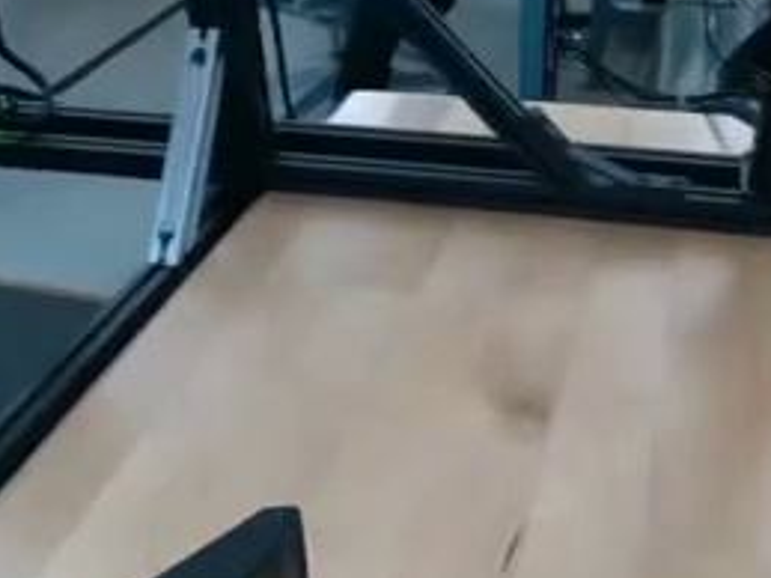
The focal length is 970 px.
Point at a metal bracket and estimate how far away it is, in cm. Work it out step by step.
Position in the image: (203, 75)
Endpoints: (170, 267), (212, 32)
Size in the image = √((212 − 170)² + (267 − 32)²) = 239 px
Physical size ≈ 15.1 cm
Distance = focal length × physical size ÷ size in the image = 970 × 15.1 ÷ 239 = 61.3 cm
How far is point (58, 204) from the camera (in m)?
2.48
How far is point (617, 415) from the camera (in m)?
0.46
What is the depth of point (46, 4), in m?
3.71
